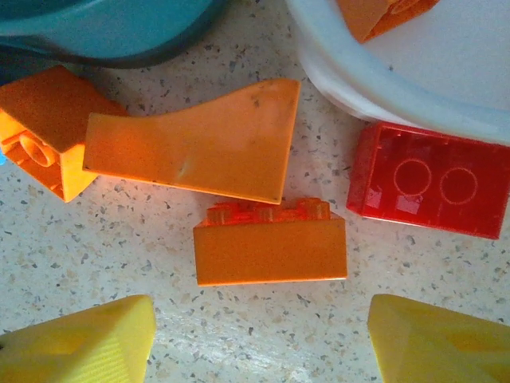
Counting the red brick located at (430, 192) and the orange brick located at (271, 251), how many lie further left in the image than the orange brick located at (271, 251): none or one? None
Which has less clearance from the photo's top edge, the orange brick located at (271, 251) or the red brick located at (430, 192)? The red brick
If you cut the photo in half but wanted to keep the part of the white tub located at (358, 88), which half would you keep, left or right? Right
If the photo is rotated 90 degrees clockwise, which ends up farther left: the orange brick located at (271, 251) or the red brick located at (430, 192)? The orange brick
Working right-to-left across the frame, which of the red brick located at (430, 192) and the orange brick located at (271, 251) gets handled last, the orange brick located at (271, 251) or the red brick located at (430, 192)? The orange brick
